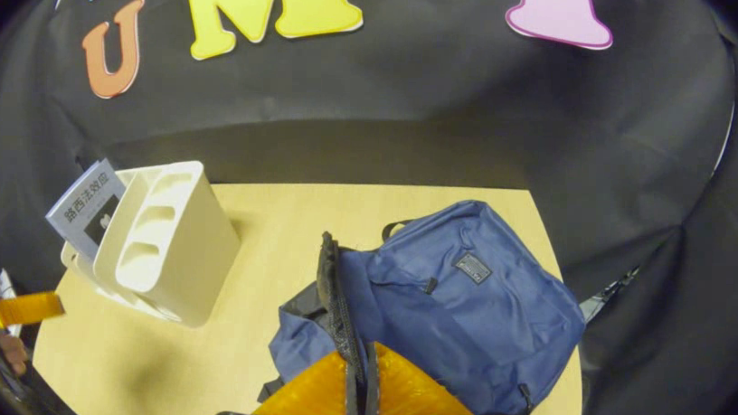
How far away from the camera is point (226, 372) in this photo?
0.34 m

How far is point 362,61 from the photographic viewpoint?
425mm

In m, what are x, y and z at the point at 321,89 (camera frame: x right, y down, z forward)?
(-0.078, -0.234, 0.474)

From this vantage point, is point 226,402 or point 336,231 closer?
point 226,402

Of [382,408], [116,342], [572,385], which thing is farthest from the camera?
[116,342]

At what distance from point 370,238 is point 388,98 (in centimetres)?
27.7

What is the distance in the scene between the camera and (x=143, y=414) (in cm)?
26.4

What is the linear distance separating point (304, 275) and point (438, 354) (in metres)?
0.26

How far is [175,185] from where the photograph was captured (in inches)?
16.73

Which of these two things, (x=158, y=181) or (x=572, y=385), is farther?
(x=158, y=181)

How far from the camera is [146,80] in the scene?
499 millimetres

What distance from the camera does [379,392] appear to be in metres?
0.09

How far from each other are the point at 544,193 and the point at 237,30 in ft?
2.20

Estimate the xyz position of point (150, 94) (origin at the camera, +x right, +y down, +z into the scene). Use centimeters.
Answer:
(-51.1, -33.2, 52.4)

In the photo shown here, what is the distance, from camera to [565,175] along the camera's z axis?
18.58 inches

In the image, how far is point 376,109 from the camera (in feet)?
1.59

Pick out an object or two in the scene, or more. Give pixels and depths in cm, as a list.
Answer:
- bookshelf (165, 242): 33.4 cm
- blue schoolbag (473, 297): 37.7 cm

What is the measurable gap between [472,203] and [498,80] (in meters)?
0.23
